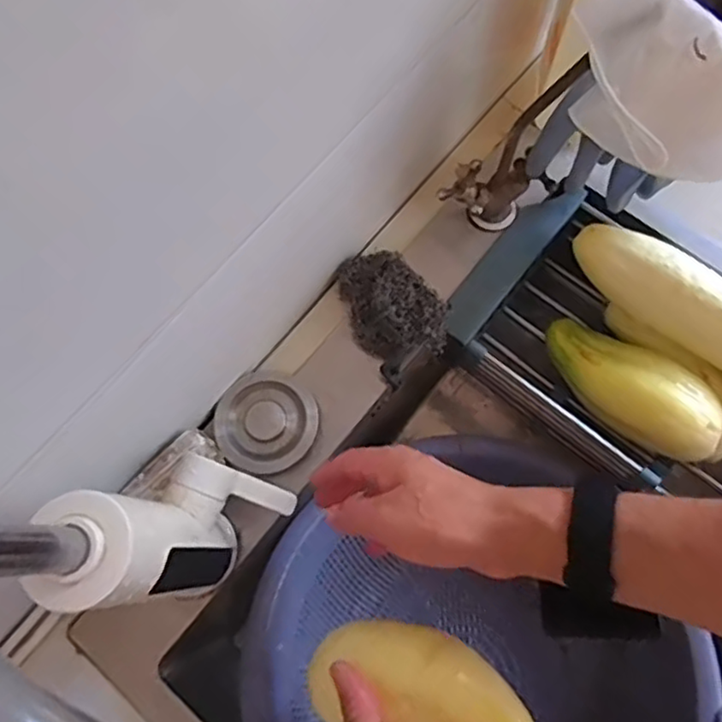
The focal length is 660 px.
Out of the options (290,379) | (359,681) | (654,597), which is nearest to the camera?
(654,597)

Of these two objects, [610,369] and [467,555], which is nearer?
[467,555]

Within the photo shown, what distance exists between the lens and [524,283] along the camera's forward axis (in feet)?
2.139

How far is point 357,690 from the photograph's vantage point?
1.341 ft

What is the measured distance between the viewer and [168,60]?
0.617 m

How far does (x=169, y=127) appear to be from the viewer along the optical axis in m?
0.635

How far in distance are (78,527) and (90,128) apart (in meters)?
0.433

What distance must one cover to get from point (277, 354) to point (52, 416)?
0.801 ft

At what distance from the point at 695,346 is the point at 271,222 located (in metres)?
0.409

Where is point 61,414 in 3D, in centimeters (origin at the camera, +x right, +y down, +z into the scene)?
(-28.8, 5.0, 65.0)

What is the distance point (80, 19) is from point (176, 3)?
0.089 meters

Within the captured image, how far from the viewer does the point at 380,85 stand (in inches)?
23.62

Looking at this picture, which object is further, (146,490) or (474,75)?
(474,75)

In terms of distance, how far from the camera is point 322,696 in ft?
1.414

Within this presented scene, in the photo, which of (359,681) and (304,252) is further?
(304,252)

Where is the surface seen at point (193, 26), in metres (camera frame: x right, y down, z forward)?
(-0.158, -0.317, 0.607)

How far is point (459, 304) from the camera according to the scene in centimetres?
61.1

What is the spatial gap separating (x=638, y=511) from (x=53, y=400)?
0.530 meters

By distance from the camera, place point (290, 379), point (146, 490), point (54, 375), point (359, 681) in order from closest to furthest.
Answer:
point (359, 681)
point (146, 490)
point (290, 379)
point (54, 375)

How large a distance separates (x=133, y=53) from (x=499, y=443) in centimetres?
50.5

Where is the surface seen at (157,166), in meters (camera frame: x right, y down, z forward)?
(-0.199, -0.192, 0.642)

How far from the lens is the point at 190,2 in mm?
601

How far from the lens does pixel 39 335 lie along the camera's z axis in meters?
0.641
